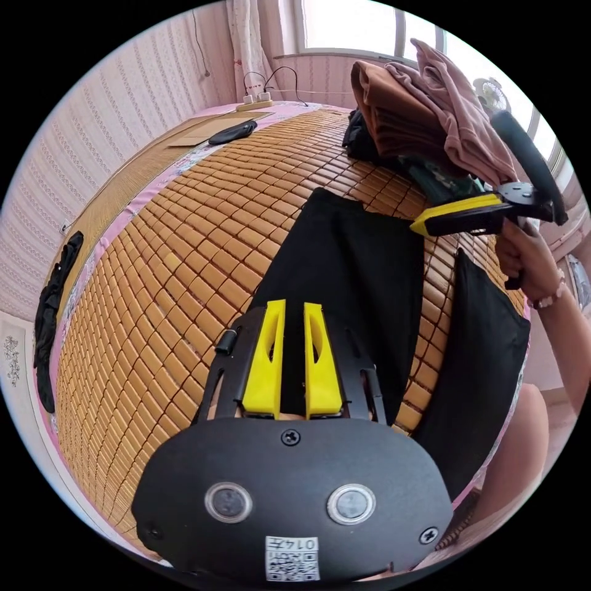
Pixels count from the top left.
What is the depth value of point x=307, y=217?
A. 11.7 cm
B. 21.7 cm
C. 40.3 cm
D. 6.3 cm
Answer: B. 21.7 cm
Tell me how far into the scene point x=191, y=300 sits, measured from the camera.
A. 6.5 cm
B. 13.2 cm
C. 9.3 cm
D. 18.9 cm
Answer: D. 18.9 cm
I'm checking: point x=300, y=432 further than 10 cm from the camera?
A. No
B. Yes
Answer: A. No
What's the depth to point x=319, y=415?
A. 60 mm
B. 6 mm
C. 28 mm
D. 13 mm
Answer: A. 60 mm
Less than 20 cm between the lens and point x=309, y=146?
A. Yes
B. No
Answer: B. No
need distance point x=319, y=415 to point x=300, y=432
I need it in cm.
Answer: 1.5 cm
